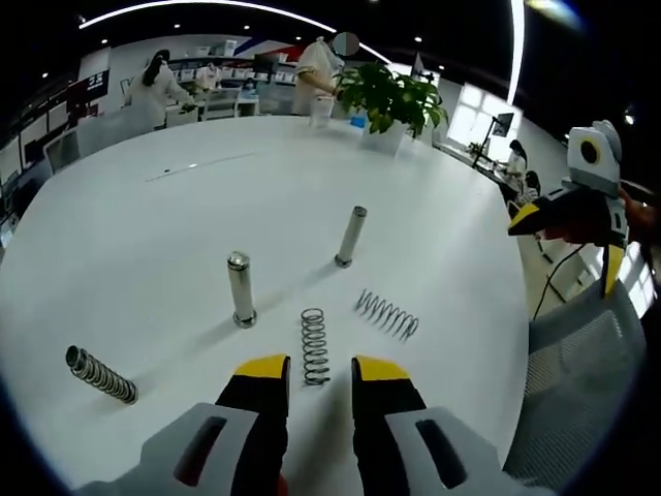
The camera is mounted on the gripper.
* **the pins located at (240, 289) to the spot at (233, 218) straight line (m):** 0.138
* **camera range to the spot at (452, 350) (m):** 0.152
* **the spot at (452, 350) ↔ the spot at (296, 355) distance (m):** 0.130
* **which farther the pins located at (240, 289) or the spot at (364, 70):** spot at (364, 70)
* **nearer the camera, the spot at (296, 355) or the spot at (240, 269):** spot at (240, 269)
